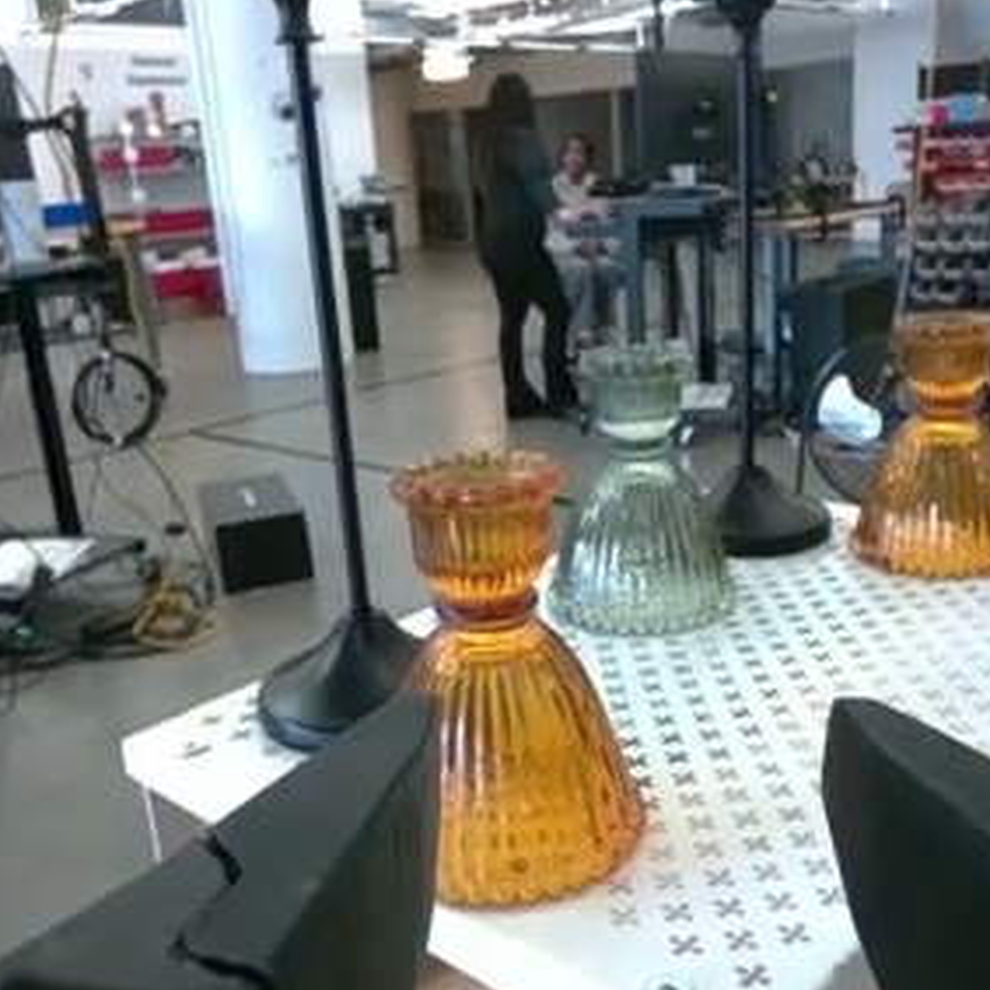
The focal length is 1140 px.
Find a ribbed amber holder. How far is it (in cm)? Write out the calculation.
Location: (536, 785)
Edge pixels: (485, 454), (545, 898)
Size in the image = √((545 - 485)² + (898 - 454)²) = 448 px
Actual size ≈ 10.0 cm
Distance from the camera = focal length × actual size / size in the image = 1140 × 10.0 / 448 = 25.4 cm
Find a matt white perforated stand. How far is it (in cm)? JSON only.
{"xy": [690, 970], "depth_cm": 23.3}
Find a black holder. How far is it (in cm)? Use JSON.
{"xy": [341, 676], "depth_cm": 32.8}
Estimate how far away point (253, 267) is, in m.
5.560
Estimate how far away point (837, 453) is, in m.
3.498
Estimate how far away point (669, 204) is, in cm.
431.9
